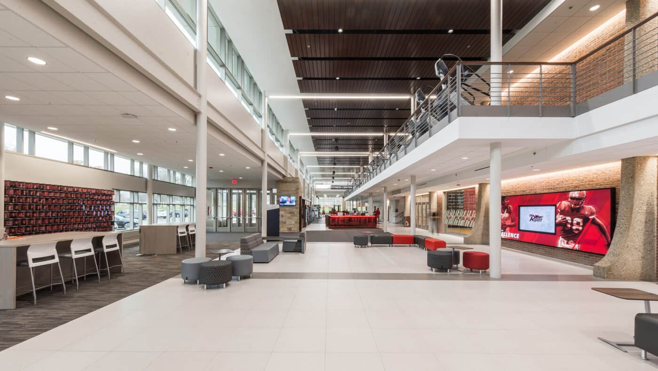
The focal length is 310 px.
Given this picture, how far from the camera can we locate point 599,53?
8453 millimetres

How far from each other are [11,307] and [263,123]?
36.5 feet

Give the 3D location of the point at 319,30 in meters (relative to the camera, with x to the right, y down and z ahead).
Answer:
(-0.29, -4.71, 9.45)

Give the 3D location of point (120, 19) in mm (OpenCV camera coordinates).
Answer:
(-3077, -2446, 4582)

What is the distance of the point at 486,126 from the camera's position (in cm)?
686

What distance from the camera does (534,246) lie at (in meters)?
11.5

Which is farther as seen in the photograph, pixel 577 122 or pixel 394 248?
pixel 394 248

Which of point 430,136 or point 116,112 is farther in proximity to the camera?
point 430,136

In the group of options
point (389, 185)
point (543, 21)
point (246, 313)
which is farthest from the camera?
point (389, 185)

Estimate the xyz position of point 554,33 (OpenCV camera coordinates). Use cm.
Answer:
(641, -432, 883)

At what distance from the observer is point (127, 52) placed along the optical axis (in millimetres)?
4793

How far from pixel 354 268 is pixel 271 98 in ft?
32.3

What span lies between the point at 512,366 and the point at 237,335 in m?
3.20

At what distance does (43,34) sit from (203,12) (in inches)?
171

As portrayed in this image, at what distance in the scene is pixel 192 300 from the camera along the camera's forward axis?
5562 millimetres

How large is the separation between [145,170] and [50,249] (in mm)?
11676

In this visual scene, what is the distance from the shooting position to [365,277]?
24.1 ft

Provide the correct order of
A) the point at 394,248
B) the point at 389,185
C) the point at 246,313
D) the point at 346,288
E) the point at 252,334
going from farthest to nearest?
the point at 389,185
the point at 394,248
the point at 346,288
the point at 246,313
the point at 252,334

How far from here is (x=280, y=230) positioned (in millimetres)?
20875

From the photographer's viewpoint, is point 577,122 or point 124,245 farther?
point 124,245

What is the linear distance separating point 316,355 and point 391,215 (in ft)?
107

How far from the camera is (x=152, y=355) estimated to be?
11.5ft

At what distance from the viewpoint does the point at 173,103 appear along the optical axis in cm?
666
